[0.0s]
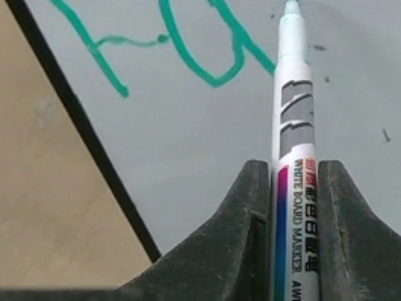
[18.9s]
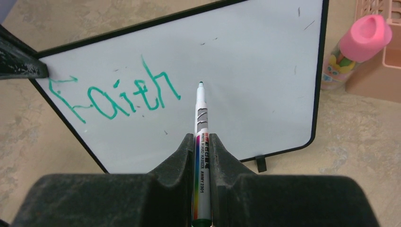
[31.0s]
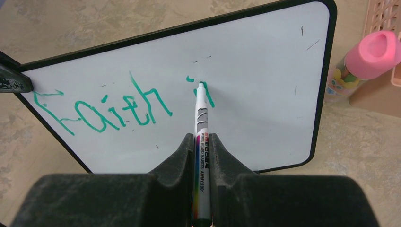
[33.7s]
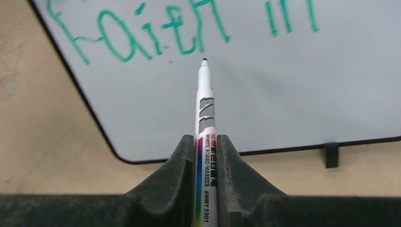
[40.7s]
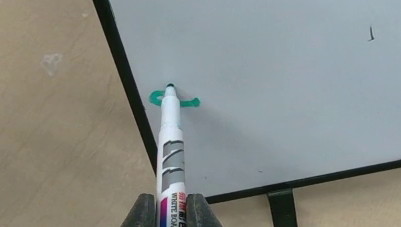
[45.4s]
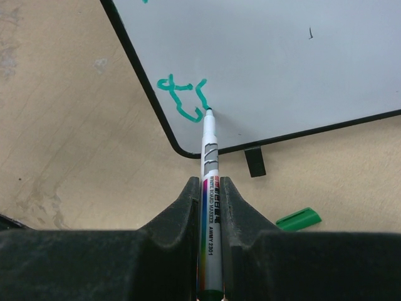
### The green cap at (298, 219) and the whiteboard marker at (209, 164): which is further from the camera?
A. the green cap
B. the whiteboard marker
A. the green cap

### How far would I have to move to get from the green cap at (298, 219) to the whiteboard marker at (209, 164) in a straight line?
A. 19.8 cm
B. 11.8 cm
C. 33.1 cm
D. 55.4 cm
B. 11.8 cm

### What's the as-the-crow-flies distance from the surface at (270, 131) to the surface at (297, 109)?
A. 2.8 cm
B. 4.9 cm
A. 2.8 cm

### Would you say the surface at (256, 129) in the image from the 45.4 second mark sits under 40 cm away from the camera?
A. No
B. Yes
B. Yes

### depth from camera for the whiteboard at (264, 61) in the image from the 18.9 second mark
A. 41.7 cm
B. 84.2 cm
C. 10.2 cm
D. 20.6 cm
D. 20.6 cm

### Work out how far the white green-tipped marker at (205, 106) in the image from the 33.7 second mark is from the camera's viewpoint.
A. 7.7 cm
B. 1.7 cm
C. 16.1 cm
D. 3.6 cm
C. 16.1 cm

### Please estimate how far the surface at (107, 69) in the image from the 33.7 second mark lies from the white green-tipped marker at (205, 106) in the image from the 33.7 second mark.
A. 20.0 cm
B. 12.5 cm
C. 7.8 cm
B. 12.5 cm

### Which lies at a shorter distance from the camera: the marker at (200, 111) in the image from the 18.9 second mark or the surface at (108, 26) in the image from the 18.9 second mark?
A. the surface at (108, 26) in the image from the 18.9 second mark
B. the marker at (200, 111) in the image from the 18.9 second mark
B. the marker at (200, 111) in the image from the 18.9 second mark

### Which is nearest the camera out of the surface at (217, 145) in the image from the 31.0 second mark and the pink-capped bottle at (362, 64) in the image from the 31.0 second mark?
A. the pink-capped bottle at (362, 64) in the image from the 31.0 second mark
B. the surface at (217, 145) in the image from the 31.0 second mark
B. the surface at (217, 145) in the image from the 31.0 second mark

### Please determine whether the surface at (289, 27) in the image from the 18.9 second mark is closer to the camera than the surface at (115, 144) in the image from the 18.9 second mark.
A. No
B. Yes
B. Yes

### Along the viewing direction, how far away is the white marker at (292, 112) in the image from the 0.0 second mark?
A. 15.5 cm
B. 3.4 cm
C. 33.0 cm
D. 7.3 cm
A. 15.5 cm

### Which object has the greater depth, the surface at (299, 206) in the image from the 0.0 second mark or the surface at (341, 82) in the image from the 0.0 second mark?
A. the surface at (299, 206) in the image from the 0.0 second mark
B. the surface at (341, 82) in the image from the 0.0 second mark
B. the surface at (341, 82) in the image from the 0.0 second mark

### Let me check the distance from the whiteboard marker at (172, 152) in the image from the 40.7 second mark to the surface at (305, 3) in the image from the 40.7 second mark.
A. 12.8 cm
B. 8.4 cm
B. 8.4 cm

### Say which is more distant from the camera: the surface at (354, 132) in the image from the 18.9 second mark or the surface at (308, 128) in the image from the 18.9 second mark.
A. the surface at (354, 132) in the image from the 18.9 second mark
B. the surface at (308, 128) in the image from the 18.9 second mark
A. the surface at (354, 132) in the image from the 18.9 second mark

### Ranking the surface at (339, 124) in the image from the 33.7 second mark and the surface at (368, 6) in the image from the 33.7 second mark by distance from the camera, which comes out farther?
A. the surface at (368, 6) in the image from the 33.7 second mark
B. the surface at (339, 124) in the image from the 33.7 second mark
B. the surface at (339, 124) in the image from the 33.7 second mark

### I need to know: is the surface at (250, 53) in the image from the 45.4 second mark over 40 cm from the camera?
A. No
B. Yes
A. No

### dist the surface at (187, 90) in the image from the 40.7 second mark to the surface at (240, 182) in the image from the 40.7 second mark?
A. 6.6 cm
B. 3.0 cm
A. 6.6 cm

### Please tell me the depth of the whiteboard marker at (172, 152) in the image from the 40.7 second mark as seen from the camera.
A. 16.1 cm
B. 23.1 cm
A. 16.1 cm

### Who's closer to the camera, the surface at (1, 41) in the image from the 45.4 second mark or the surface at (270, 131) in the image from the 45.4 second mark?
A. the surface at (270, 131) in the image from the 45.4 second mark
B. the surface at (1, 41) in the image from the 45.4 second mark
A. the surface at (270, 131) in the image from the 45.4 second mark

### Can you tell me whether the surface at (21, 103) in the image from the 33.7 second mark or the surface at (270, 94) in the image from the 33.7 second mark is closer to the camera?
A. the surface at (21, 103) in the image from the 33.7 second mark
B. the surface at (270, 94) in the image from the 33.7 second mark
B. the surface at (270, 94) in the image from the 33.7 second mark

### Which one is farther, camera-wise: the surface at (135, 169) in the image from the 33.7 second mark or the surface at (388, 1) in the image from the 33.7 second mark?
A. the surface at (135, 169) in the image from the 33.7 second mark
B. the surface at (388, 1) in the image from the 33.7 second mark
A. the surface at (135, 169) in the image from the 33.7 second mark

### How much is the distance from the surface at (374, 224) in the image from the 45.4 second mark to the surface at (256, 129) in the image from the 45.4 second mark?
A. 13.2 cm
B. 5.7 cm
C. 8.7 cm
A. 13.2 cm

